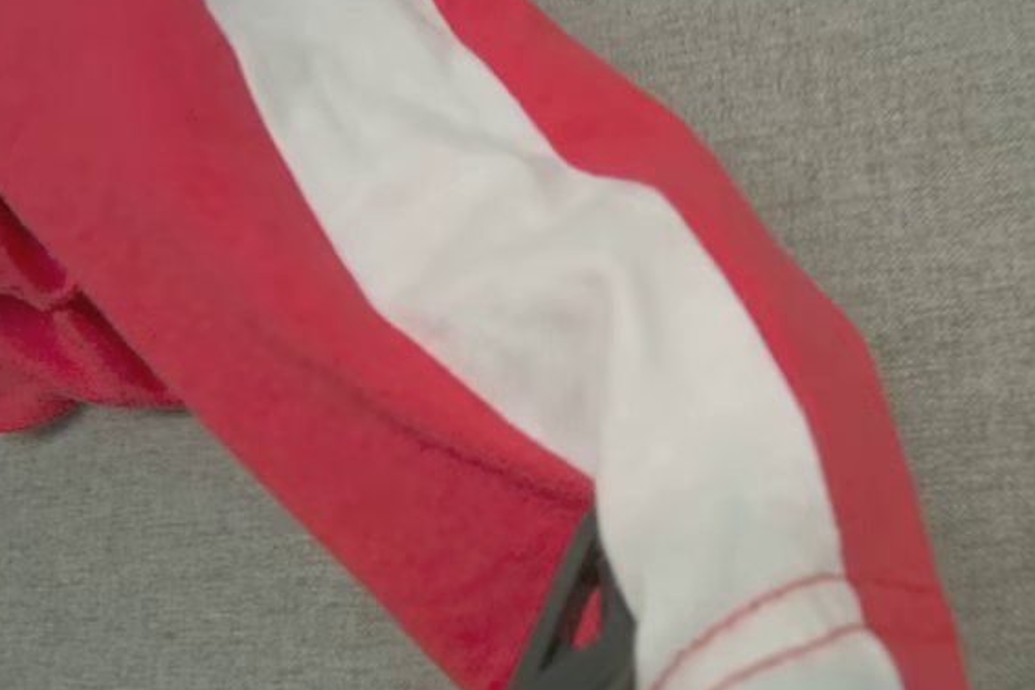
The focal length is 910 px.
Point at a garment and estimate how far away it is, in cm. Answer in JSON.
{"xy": [426, 255], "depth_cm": 10.8}
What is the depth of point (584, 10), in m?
0.17
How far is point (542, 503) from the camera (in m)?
0.10
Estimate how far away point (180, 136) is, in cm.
11.5
